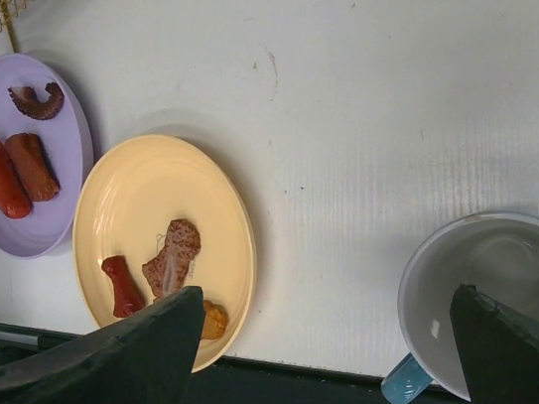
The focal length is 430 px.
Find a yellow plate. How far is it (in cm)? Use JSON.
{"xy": [156, 183], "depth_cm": 37.1}
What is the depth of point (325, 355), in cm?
32.8
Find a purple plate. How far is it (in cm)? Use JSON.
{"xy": [31, 235], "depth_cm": 44.9}
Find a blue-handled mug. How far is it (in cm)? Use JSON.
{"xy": [507, 252], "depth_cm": 25.9}
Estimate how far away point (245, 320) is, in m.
0.35
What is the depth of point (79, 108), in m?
0.39
